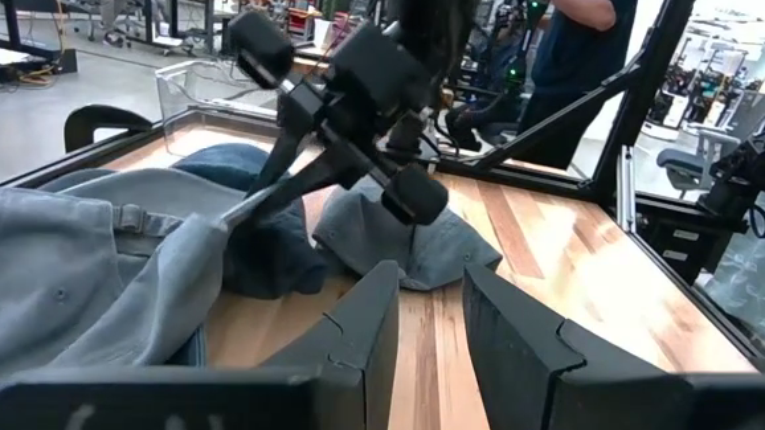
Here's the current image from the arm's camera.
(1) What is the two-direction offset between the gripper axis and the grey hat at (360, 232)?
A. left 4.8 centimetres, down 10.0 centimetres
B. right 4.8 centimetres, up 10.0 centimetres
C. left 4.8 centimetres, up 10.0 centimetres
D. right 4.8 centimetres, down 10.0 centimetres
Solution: A
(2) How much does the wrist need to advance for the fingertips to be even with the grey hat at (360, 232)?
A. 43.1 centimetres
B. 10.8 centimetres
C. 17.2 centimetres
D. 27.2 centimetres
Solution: D
